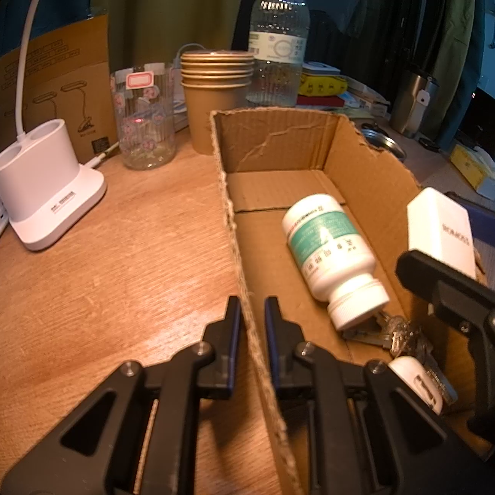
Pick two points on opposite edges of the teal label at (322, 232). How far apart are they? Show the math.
Physical size ≈ 3.9 cm
Opposite edges: (291, 250), (348, 218)
Size in the image = √((348 − 291)² + (250 − 218)²) = 65 px
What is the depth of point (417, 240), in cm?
8.3
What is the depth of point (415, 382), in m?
0.083
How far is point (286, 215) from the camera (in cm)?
14.2
